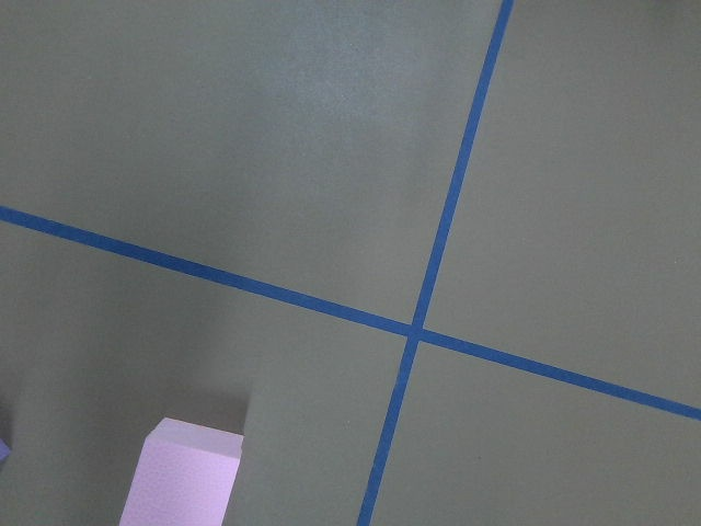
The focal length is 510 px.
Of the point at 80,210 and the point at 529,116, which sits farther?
the point at 529,116

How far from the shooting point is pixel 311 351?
395mm

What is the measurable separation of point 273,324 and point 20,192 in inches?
8.13

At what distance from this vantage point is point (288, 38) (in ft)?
1.33

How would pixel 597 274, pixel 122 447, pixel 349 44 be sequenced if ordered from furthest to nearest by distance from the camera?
pixel 597 274
pixel 349 44
pixel 122 447

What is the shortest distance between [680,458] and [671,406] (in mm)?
48

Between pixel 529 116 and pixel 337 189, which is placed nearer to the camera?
pixel 337 189

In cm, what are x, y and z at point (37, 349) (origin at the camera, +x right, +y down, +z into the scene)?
(-22.4, 6.3, 36.0)

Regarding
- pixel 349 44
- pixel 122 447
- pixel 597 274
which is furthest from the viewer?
pixel 597 274

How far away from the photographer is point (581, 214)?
0.44 metres

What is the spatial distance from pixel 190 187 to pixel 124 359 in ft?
0.45

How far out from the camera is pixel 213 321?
38.3cm

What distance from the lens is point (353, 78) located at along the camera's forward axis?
414 mm

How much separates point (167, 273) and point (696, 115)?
49.2 centimetres

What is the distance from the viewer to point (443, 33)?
430 mm

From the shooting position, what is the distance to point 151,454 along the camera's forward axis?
312 millimetres

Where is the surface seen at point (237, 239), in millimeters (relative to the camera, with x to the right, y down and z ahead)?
(-88, -17, 390)

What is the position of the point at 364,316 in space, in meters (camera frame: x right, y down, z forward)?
(0.011, 0.044, 0.404)

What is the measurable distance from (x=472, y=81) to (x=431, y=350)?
0.756 ft

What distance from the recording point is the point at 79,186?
0.37 metres

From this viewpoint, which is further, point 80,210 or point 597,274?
point 597,274

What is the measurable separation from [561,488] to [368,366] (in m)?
0.20

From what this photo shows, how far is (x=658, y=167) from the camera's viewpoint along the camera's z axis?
46.1 centimetres
